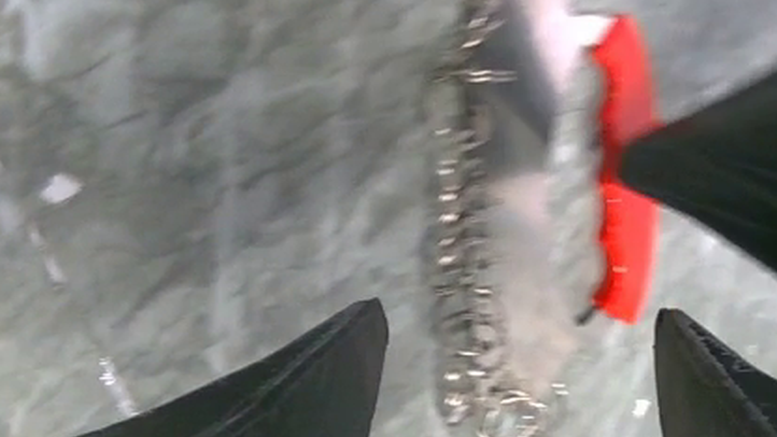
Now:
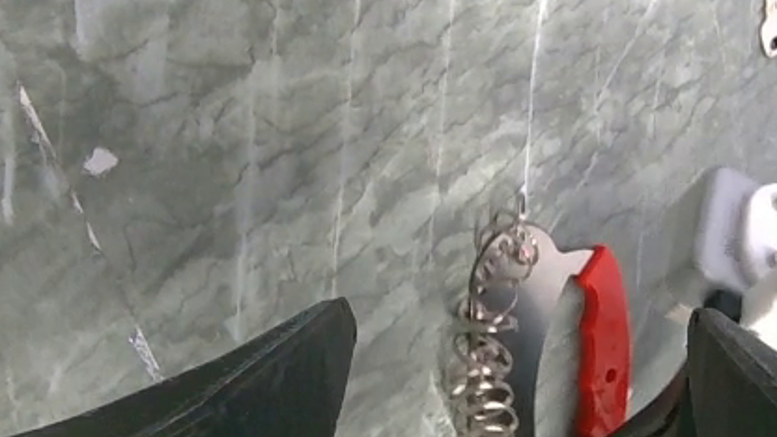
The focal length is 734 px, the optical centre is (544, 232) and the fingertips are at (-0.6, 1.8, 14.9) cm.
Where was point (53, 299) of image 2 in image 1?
[11, 338]
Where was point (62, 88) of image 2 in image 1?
[14, 112]
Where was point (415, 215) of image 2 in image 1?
[413, 232]
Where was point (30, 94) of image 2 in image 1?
out of view
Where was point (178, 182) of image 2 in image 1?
[148, 207]
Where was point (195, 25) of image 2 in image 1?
[164, 36]
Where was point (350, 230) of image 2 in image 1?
[341, 251]
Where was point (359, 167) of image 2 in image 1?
[351, 183]
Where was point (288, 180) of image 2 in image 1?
[272, 200]
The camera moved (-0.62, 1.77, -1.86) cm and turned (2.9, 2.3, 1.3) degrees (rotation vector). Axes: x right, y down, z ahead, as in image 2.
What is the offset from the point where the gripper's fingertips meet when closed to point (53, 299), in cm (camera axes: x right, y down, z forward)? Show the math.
In image 1: (11, 338)
Lens distortion: small
With the camera's turn undone = (11, 338) rotated by (-2.9, -2.3, -1.3) degrees = (-38, 393)
Shift in y = 393 - 299 = 94 px
Pixels from centre = 393 - 232 = 161 px
Depth = (focal length × move down - pixels from centre × move ahead) / shift = (734 × 1.77 - 161 × (-1.86)) / 94 = (1299.18 - (-299.46)) / 94 = 1598.64 / 94 = 17.0 cm
Right of the camera = (x - centre x) × depth / focal length = (53 - 544) × 17.0 / 734 = -11.4 cm
Down from the camera = (y - centre y) × depth / focal length = (299 - 232) × 17.0 / 734 = 1.6 cm
Offset = (right, down, depth) - fingertips = (-11.4, 1.6, 17.0) - (-0.6, 1.8, 14.9) = (-10.8, -0.2, 2.1) cm
If I closed now, would that point be between the fingertips? no
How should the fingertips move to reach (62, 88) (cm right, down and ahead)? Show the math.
In image 1: (14, 112)
Lens distortion: small
With the camera's turn undone = (14, 112) rotated by (-2.9, -2.3, -1.3) degrees = (-31, 159)
Shift in x = -31 - 62 = -93 px
Pixels from centre = -31 - 544 = -575 px
Depth = (focal length × move right - pixels from centre × move ahead) / shift = (734 × (-0.62) - (-575) × (-1.86)) / (-93) = (-455.08 - 1069.5) / (-93) = -1524.58 / (-93) = 16.4 cm
Right of the camera ≈ -11.0 cm
Down from the camera ≈ -3.2 cm
Offset = (right, down, depth) - fingertips = (-11.0, -3.2, 16.4) - (-0.6, 1.8, 14.9) = (-10.4, -5.0, 1.5) cm
If I closed now, would that point be between the fingertips? no
